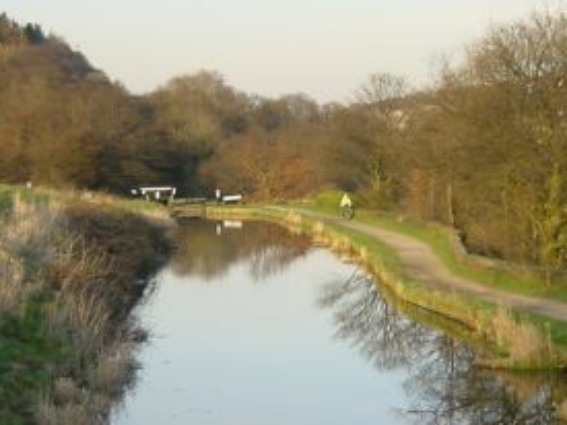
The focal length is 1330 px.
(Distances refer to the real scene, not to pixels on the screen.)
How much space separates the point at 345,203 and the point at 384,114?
4.47m

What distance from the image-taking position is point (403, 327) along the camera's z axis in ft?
86.5

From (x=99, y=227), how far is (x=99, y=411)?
1790 centimetres

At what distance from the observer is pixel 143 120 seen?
6935 cm

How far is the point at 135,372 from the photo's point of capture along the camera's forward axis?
67.8 ft

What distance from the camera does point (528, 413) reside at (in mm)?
17231

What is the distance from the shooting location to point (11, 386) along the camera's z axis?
15.3m

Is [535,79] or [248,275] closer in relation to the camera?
[535,79]

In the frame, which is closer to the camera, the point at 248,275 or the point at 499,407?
the point at 499,407

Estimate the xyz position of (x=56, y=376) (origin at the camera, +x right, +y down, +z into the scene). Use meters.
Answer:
(-2.86, 2.07, 16.76)

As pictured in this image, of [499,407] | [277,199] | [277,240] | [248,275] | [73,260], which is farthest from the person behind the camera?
[277,199]

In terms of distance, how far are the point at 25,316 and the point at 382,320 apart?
1053cm

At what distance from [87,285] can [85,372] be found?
5.47 m

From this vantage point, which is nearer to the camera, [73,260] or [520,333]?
[520,333]

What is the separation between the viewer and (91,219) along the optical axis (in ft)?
114

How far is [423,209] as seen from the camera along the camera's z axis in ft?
150

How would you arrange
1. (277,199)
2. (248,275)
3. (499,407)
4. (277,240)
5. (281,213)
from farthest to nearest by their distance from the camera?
(277,199)
(281,213)
(277,240)
(248,275)
(499,407)

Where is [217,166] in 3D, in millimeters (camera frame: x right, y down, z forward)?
(-3735, -2621, 75902)

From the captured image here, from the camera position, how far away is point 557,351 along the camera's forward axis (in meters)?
19.7

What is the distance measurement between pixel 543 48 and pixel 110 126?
37.1 m

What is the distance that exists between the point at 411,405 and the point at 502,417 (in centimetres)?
186

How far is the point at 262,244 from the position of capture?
157ft

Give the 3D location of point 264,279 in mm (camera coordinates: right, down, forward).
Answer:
(-510, 1850, 36610)
